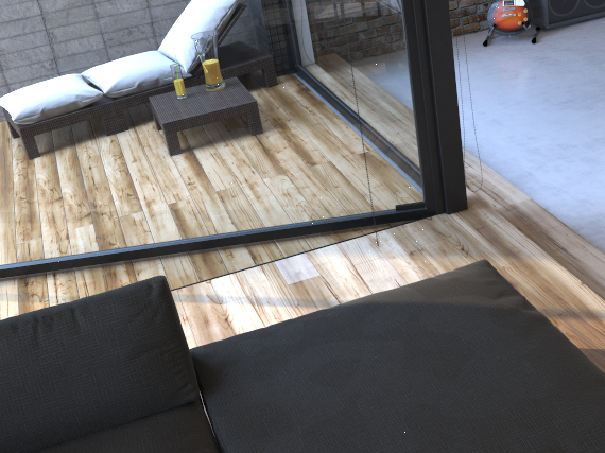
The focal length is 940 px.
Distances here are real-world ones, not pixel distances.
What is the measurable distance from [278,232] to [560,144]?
5.98ft

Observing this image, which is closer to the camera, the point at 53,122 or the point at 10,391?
the point at 10,391

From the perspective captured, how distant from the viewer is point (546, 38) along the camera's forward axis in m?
6.81

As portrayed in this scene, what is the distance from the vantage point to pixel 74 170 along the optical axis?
410 centimetres

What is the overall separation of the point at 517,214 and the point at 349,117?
0.91 metres

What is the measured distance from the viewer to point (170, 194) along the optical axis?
4.15 m

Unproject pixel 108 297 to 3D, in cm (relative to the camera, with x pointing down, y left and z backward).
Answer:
(19, 51, -252)

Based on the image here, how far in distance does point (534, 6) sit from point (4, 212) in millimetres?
4429

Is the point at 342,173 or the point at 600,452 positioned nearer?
the point at 600,452

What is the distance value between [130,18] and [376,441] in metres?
2.21

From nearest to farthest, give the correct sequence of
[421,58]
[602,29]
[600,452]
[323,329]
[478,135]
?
[600,452], [323,329], [421,58], [478,135], [602,29]

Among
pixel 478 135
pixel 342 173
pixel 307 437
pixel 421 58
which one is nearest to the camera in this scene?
pixel 307 437

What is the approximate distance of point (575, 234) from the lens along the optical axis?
398cm

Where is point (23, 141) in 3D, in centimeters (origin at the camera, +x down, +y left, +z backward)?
(-36, 117, -405)

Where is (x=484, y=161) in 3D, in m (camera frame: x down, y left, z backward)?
(-0.35, -0.99, -5.05)

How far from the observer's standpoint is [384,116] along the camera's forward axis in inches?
156

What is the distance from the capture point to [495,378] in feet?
7.91

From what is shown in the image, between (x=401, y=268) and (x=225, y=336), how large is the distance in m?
0.76

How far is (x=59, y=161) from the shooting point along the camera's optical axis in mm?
4087

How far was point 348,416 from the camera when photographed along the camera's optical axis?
2.39 metres

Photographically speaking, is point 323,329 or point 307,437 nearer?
point 307,437

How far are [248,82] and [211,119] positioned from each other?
0.23m

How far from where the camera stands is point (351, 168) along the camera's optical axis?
4081 mm
